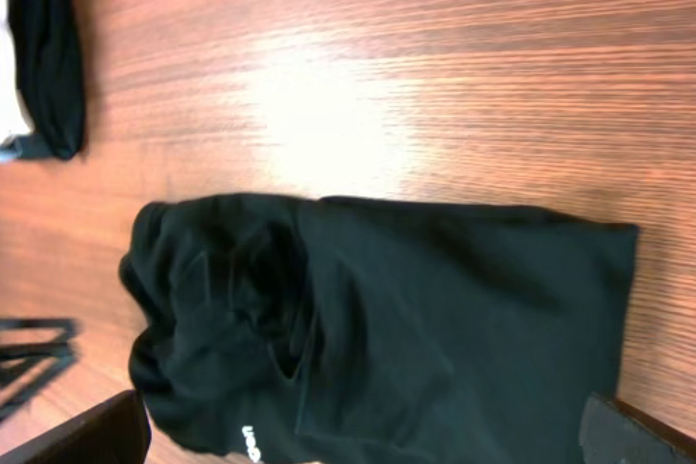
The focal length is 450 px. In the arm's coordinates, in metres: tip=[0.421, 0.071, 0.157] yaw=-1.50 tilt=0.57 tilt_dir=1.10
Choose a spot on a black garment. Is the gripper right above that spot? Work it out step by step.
Black garment: at (393, 332)
Spot straight below the gripper: (523, 281)
Offset right in the picture: about -0.071 m
Offset up in the picture: about -0.037 m
Picture right, in the arm's axes = (cos(yaw), sin(yaw)) = (cos(-1.50), sin(-1.50)) = (0.071, -0.997)
Picture up, in the arm's axes = (-sin(yaw), cos(yaw)) = (0.997, 0.071)
Move = offset right * picture right + offset up * picture up = -0.071 * (0.071, -0.997) + (-0.037) * (0.997, 0.071) = (-0.042, 0.068) m
Target = tip + move = (0.421, 0.071) + (-0.042, 0.068) = (0.379, 0.139) m
Distance to move = sqrt((-0.042)^2 + 0.068^2) = 0.080 m
Lined up (within 0.02 m)? 0.080 >= 0.02, so no
